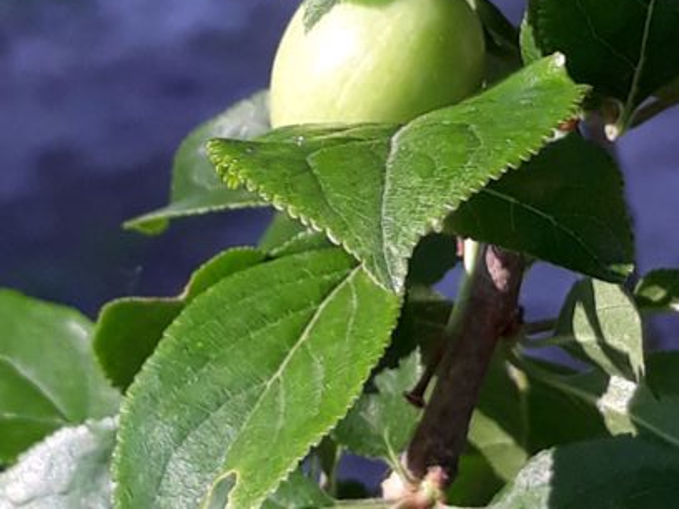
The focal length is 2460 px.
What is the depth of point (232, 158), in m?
0.28
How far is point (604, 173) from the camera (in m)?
0.31
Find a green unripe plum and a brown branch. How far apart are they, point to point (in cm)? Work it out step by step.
Green unripe plum: at (380, 54), depth ≈ 30.8 cm
Brown branch: at (466, 366), depth ≈ 32.5 cm
Difference across the image ≈ 4.4 cm
Depth difference = 32.5 - 30.8 = 1.7 cm
Straight-line distance = sqrt(difference across the image^2 + depth difference^2) = sqrt(4.4^2 + 1.7^2) = 4.7 cm
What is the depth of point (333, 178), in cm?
27.7
